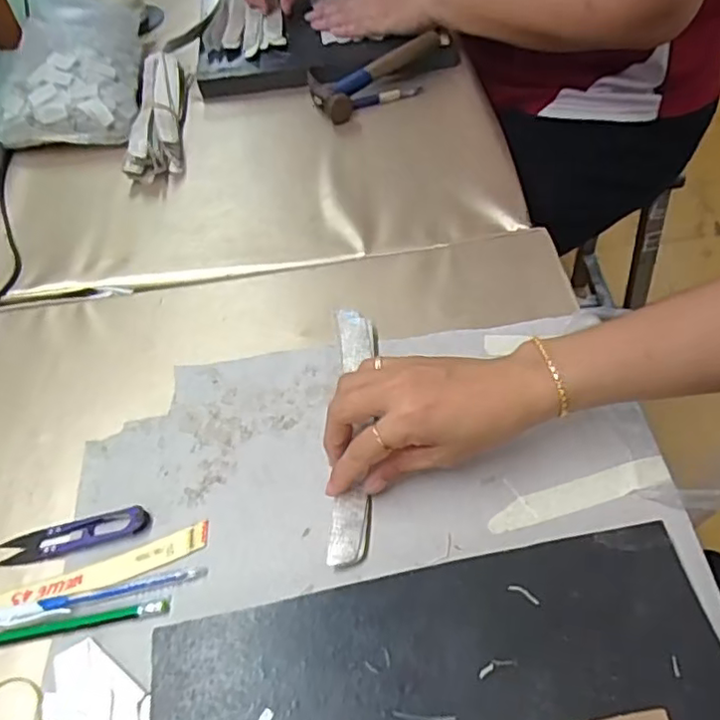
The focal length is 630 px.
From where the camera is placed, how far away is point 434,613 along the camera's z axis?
34.5 cm

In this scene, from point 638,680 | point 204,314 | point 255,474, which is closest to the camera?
point 638,680

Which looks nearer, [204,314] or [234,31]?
[204,314]

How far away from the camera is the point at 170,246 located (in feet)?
1.959

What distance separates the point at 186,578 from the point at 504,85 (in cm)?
70.6

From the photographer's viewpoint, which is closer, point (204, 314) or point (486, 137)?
point (204, 314)

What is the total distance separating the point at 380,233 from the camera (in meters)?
0.577

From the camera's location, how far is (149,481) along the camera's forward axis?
0.435m

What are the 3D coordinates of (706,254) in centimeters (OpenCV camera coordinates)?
(83.1, -25.2, 150.5)

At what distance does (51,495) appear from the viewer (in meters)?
0.435

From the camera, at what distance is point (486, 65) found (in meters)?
0.801

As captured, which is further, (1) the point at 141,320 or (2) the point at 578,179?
(2) the point at 578,179

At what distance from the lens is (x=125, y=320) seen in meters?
0.532

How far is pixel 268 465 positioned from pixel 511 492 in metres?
0.168

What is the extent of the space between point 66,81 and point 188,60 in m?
0.152

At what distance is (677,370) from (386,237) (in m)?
0.285

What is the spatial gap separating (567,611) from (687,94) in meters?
0.687

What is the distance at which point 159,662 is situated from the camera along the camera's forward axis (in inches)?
13.51

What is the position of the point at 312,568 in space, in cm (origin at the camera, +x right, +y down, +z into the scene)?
(-3.0, 13.1, 38.9)

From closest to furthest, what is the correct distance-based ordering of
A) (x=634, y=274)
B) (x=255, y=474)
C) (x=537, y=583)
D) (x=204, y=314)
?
(x=537, y=583)
(x=255, y=474)
(x=204, y=314)
(x=634, y=274)

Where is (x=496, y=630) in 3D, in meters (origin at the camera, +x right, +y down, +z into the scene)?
(0.075, 0.149, 0.337)

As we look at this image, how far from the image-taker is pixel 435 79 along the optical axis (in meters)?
0.727

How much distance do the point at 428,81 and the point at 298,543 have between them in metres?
0.556
